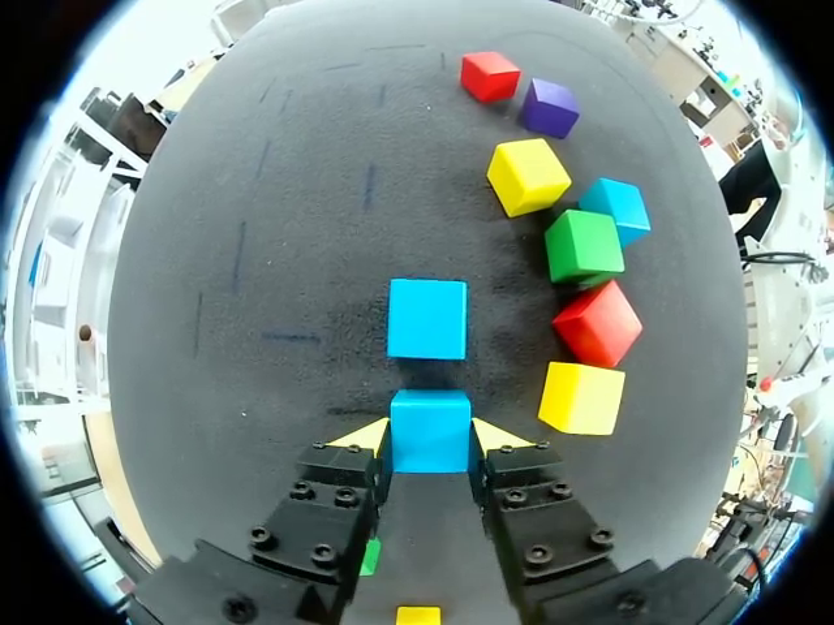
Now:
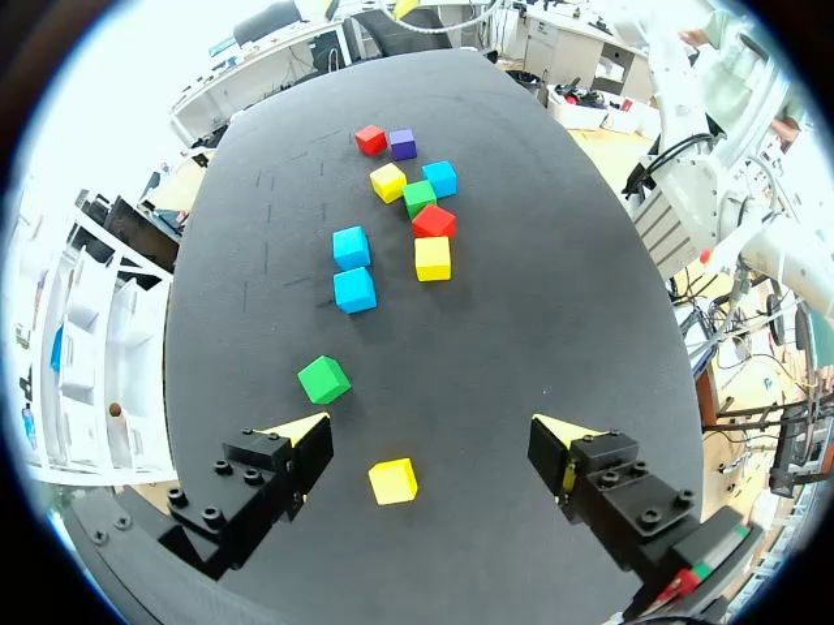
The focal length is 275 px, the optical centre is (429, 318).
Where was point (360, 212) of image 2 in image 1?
[444, 212]
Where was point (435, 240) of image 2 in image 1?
[607, 375]
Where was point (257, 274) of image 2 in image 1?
[220, 284]
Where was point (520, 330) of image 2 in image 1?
[622, 498]
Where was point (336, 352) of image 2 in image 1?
hidden
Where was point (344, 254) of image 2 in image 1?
[414, 354]
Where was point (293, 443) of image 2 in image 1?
on the gripper
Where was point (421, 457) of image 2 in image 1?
[452, 607]
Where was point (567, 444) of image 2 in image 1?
on the gripper
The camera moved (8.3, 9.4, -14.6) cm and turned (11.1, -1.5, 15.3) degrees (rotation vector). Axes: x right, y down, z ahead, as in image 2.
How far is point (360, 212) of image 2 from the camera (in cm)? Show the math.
Match in image 1: (444, 212)
Lens distortion: too large to triangulate
Estimated depth ≈ 29.5 cm
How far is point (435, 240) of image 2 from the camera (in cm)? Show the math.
Match in image 1: (607, 375)
Lens distortion: too large to triangulate
Estimated depth ≈ 24.1 cm
